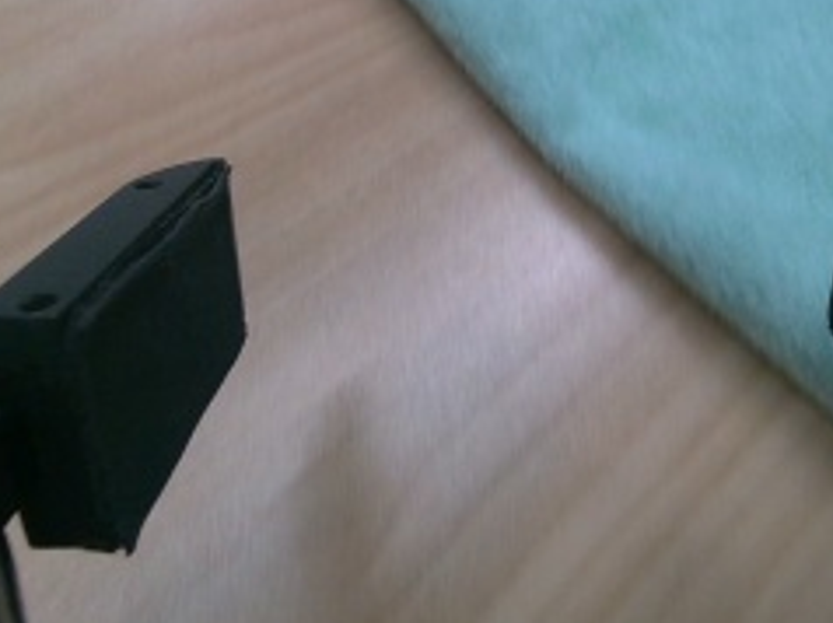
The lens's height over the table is 13.7 cm.
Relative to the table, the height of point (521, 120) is 0.0 cm.
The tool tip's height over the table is 3.7 cm.
